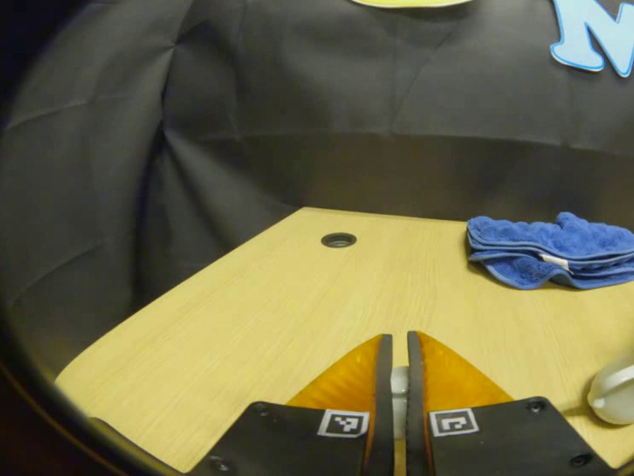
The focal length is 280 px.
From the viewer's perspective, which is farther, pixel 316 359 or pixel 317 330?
pixel 317 330

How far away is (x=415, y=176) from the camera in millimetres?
459

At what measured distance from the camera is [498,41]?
275mm

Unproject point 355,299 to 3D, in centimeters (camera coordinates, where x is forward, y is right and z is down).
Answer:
(28.6, 3.8, 7.5)

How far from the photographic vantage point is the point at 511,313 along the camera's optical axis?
222mm

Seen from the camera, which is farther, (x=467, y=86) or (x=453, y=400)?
(x=467, y=86)

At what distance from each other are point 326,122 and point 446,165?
0.24 metres

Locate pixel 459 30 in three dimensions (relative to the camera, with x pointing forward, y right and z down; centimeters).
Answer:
(29.9, 21.3, -41.7)

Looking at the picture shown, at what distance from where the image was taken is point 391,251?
1.286 feet

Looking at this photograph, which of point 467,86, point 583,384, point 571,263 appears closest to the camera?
point 583,384

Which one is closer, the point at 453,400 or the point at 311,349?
the point at 453,400

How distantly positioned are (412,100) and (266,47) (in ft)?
1.07

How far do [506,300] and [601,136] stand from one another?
0.40 m

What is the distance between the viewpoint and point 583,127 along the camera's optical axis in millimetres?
262

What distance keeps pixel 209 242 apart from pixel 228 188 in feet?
0.56

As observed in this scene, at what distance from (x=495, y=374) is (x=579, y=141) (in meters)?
0.46

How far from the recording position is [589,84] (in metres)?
0.22

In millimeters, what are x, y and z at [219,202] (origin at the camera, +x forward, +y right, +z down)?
(613, -234, -87)

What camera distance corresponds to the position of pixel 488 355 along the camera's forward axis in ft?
0.59

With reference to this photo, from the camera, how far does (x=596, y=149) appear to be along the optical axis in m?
0.26

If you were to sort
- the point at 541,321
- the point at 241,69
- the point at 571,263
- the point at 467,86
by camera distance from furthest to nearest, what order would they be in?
the point at 241,69 > the point at 467,86 > the point at 571,263 > the point at 541,321

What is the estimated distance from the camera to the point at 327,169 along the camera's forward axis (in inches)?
20.78

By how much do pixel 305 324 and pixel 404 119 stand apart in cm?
39.7
